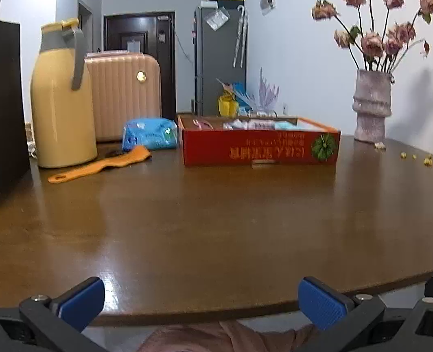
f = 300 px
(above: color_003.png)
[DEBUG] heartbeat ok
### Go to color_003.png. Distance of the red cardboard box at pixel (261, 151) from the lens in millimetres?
~578 mm

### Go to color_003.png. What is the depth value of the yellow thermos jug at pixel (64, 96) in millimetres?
~533 mm

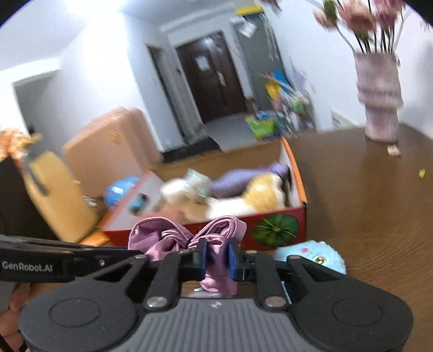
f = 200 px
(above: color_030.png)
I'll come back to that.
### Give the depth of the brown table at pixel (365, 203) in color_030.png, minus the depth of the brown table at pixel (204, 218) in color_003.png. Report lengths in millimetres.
-102 mm

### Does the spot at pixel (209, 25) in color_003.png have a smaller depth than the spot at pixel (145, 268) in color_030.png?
no

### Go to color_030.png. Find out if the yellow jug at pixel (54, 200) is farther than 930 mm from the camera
no

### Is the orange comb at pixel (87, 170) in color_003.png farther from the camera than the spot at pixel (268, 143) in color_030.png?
yes

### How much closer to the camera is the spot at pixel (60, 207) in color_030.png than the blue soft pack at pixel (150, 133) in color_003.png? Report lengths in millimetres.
299 mm

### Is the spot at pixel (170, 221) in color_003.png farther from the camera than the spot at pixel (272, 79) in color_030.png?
no

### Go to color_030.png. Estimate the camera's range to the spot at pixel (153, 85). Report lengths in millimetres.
~2783 mm

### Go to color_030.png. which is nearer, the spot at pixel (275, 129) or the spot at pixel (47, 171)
the spot at pixel (47, 171)

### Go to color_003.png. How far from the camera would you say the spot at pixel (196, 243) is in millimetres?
~304 mm

